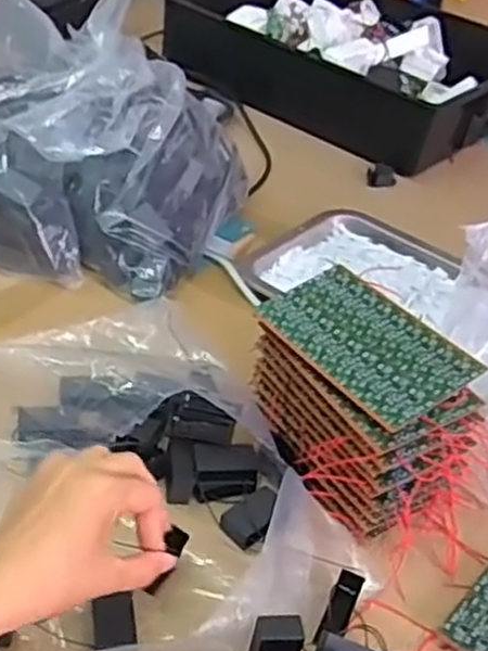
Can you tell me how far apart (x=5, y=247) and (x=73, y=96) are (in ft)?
0.550

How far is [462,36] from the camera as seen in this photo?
132.8 centimetres

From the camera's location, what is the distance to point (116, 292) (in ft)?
2.714

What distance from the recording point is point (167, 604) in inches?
21.37

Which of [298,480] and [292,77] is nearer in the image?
[298,480]

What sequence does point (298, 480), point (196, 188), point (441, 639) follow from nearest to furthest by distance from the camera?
point (441, 639) < point (298, 480) < point (196, 188)

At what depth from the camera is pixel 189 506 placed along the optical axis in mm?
613

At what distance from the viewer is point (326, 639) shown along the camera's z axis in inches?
19.51

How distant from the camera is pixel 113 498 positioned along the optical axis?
0.439 m

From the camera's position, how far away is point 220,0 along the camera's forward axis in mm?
1287

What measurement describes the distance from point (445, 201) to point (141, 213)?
1.405 ft

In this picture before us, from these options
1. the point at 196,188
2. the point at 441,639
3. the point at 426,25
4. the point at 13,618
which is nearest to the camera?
the point at 13,618

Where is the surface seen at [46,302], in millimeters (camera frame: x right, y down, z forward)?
(-206, -24, 814)

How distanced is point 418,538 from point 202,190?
1.473 ft

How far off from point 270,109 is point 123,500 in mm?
835

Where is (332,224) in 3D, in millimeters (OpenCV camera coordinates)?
(102, -116, 965)

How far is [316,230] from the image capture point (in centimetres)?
94.6

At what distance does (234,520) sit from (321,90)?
0.729 metres

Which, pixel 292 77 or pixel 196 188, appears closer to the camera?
pixel 196 188

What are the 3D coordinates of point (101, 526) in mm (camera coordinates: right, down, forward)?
(-80, 113, 432)

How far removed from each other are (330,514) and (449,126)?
65.0cm

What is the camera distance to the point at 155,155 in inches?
33.51

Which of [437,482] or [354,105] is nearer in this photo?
[437,482]
